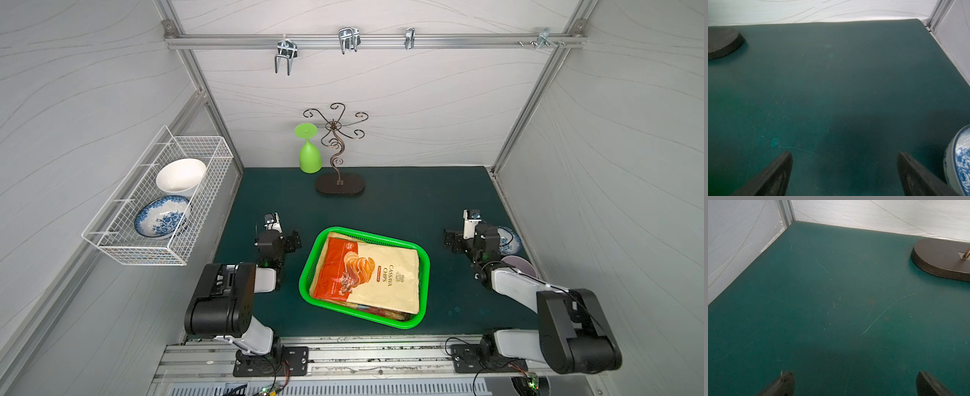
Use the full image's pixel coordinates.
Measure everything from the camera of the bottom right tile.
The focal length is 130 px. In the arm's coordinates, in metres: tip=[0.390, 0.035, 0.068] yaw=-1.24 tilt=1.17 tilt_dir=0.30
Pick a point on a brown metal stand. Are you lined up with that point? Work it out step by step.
Brown metal stand: pixel (967, 263)
Spot straight below the gripper: (853, 392)
Gap right in the image ≈ 0.226 m
Gap up in the image ≈ 0.202 m
Image right, in the arm's axes = (cos(yaw), sin(yaw)) = (cos(-1.24), sin(-1.24)) = (0.325, -0.946)
Image up, in the arm's axes = (-sin(yaw), cos(yaw)) = (0.946, 0.325)
Move = gap right × image right + gap up × image up = 0.226 × (0.325, -0.946) + 0.202 × (0.946, 0.325) = (0.265, -0.148) m
Target = tip + move = (0.390, 0.035) + (0.265, -0.148) = (0.655, -0.113) m
Length of the move = √(0.265² + (-0.148)²) = 0.304 m
Lined up (within 0.02 m)? 0.304 ≥ 0.02, so no
